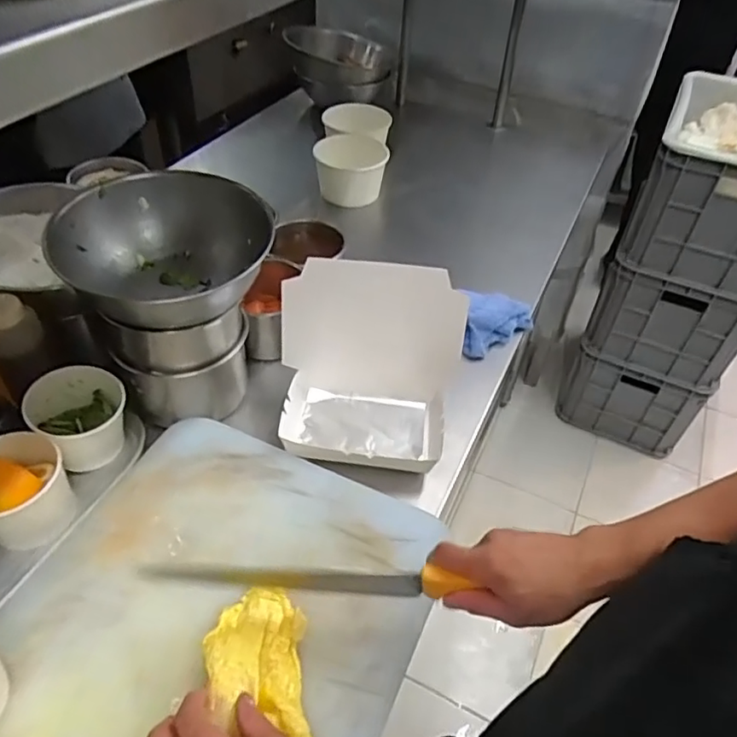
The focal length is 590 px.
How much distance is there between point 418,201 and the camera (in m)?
1.166

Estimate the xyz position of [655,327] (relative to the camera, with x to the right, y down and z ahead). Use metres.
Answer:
(0.720, -0.104, 1.469)

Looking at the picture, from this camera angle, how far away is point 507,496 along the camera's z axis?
166.5 cm

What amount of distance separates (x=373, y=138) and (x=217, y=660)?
0.875 metres

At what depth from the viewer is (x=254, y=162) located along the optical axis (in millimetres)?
1134

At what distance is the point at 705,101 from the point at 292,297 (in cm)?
145.2

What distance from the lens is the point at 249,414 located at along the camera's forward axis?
759 millimetres

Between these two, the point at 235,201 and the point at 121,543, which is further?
the point at 235,201

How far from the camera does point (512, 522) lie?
168.1 centimetres

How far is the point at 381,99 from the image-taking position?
1.381 metres

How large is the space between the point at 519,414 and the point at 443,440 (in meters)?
1.222

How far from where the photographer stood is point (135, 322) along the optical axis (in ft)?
1.885

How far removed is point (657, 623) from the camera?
1.100ft

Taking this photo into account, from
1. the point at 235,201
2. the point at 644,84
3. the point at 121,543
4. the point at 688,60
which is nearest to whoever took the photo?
the point at 121,543

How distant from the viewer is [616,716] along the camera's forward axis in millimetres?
295

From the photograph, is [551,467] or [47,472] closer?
[47,472]

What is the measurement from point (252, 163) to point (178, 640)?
0.894m

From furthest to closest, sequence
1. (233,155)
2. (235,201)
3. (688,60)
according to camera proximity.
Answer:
(688,60) → (233,155) → (235,201)

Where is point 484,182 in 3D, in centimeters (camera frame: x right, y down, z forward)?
(25.1, -40.3, 126.6)

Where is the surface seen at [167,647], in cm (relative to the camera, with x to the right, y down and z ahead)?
(-17.1, 23.7, 49.8)

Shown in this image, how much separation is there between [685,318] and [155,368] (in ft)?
4.231

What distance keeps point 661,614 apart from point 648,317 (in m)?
1.268
